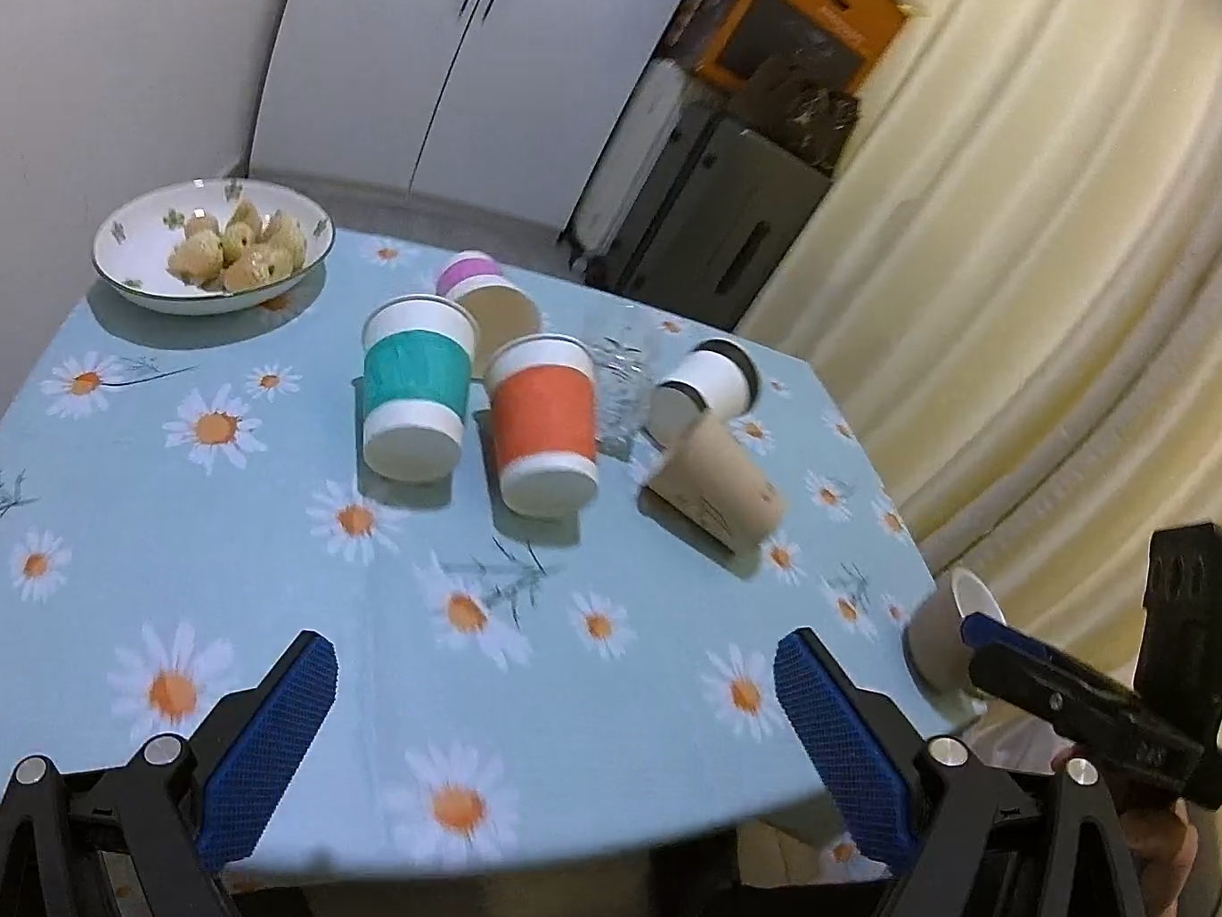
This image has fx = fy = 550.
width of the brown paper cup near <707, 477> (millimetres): 57
